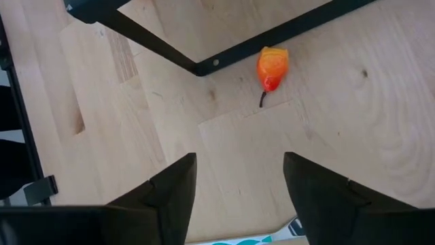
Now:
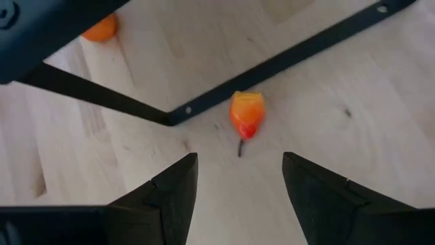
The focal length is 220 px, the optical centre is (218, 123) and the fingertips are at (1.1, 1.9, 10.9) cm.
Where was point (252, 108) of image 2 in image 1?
[278, 63]
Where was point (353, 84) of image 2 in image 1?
[374, 47]
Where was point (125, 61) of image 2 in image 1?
[156, 11]
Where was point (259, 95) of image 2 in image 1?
[286, 51]
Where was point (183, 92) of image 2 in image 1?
[212, 44]
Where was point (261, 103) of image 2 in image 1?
[286, 58]
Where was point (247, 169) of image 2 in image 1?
[267, 119]
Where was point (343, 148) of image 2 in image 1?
[355, 105]
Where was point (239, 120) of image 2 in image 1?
[265, 74]
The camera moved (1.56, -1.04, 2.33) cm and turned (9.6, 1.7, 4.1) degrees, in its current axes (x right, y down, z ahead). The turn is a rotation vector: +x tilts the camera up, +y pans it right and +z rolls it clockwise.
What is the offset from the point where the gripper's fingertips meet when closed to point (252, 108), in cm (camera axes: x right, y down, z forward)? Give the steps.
In image 1: (278, 63)
Lens distortion: small
Without the rotation = (278, 63) rotated by (-9.6, -1.7, -4.1) degrees = (266, 98)
Disparity in x = 266 - 252 = 14 px
Pixels from centre = 266 - 218 = 48 px
Depth = (focal length * move right - pixels from centre * move ahead) / disparity = (220 * 1.56 - 48 * 2.33) / 14 = (343.2 - 111.84) / 14 = 231.36 / 14 = 16.5 cm
Right of the camera = (x - centre x) * depth / focal length = (252 - 218) * 16.5 / 220 = 2.5 cm
Down from the camera = (y - centre y) * depth / focal length = (108 - 123) * 16.5 / 220 = -1.1 cm
Offset = (right, down, depth) - fingertips = (2.5, -1.1, 16.5) - (1.1, 1.9, 10.9) = (1.4, -3.0, 5.6) cm
Would closing now pinch that exact spot? no
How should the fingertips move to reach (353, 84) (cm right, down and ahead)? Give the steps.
In image 1: (374, 47)
Lens distortion: small
Without the rotation = (374, 47) rotated by (-9.6, -1.7, -4.1) degrees = (354, 78)
Disparity in y = 78 - 84 = -6 px, too small to triangulate
Estimated depth: about 16.1 cm
Right of the camera = (x - centre x) * depth / focal length = (353 - 218) * 16.1 / 220 = 9.9 cm
Down from the camera = (y - centre y) * depth / focal length = (84 - 123) * 16.1 / 220 = -2.9 cm
Offset = (right, down, depth) - fingertips = (9.9, -2.9, 16.1) - (1.1, 1.9, 10.9) = (8.8, -4.8, 5.2) cm
Would closing now pinch that exact spot? no
